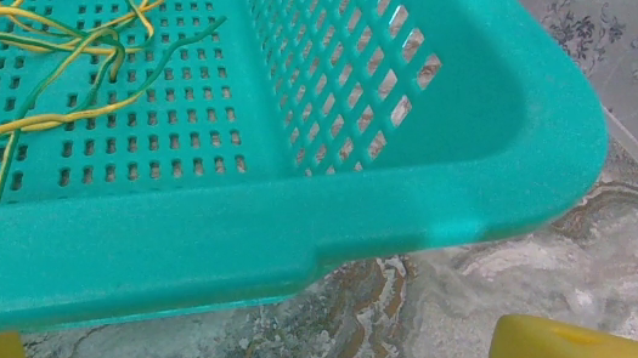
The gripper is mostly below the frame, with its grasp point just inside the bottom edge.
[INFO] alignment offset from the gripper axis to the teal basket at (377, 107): right: 35 millimeters / up: 28 millimeters
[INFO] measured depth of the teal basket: 136 millimeters
